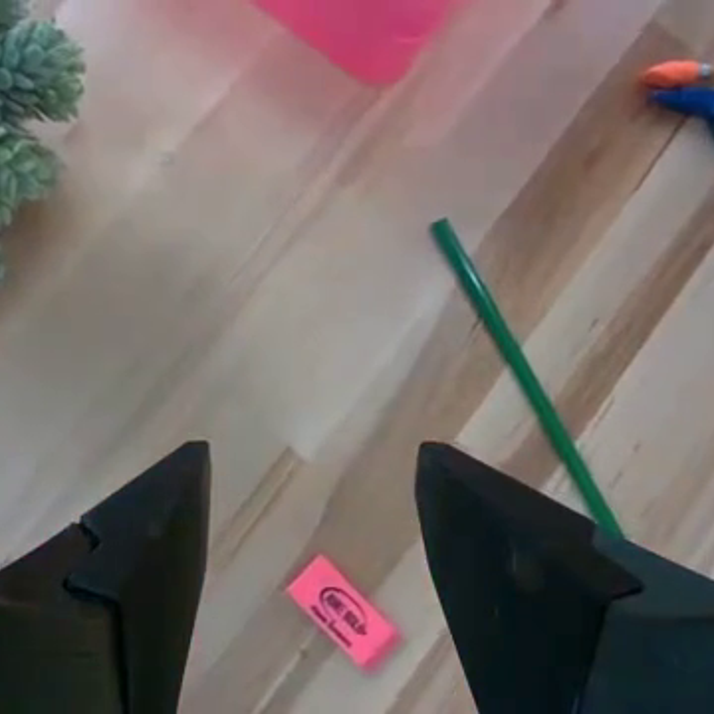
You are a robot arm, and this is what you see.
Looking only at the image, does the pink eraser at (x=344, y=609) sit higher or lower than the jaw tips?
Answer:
In the image, the pink eraser at (x=344, y=609) appears lower than the jaw tips.
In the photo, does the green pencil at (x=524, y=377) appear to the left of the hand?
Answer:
No
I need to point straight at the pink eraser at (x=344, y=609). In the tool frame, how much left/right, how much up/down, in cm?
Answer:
The gripper should go 2.2 cm to the right and 13.3 cm down.
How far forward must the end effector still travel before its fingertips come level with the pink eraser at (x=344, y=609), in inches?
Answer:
Roughly 4.7 in ahead of the tips.
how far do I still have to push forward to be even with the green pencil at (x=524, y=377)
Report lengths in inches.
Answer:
6.7 in in the pointing direction.
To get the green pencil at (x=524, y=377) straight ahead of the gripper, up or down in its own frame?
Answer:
It's down.
